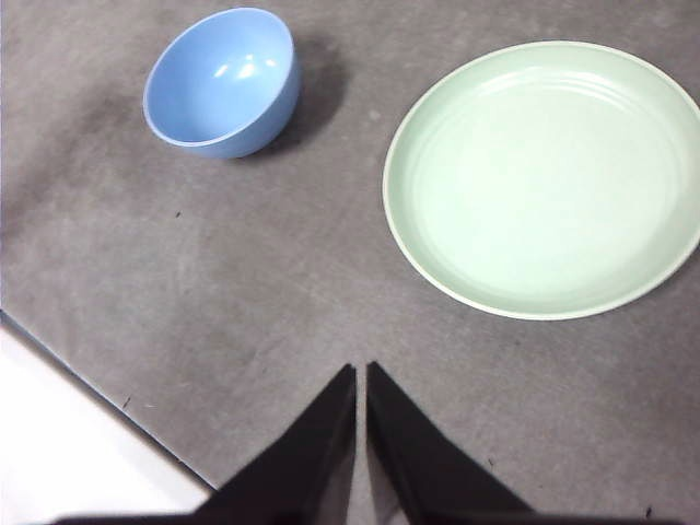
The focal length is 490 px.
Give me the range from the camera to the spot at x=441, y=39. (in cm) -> The camera is 41 centimeters from the spot at x=441, y=39.
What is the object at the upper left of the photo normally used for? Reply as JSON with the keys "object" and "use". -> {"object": "bowl", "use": "holding food such as soup, cereal or rice"}
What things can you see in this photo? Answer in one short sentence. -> A blue bowl, a pale green plate, a grey surface and the dark fingers of a gripper are in view.
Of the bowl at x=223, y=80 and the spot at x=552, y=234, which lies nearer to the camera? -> The spot at x=552, y=234.
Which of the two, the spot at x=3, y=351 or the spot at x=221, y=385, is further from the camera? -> The spot at x=3, y=351, I'd say.
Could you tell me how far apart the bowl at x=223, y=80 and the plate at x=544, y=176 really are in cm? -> They're about 29 centimeters apart.
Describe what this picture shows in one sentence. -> A robot's dark gripper points toward a mottled grey surface where a tilted blue bowl sits at the upper left and a pale green plate lies at the right.
